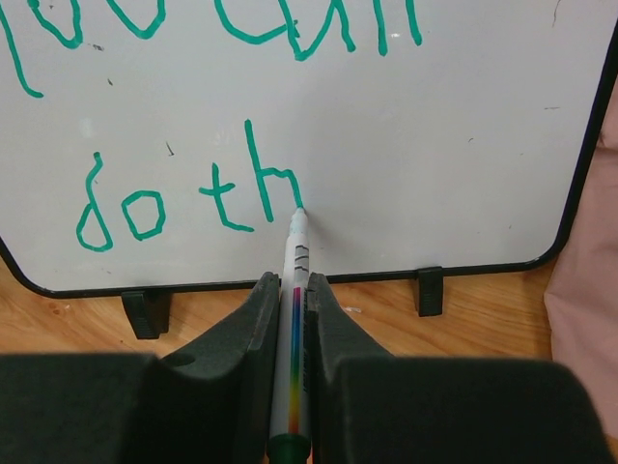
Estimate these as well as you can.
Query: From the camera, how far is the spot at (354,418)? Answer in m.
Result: Looks like 0.032 m.
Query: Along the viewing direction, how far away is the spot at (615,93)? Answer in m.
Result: Its depth is about 0.173 m.
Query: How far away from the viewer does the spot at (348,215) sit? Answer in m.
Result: I'd estimate 0.203 m.
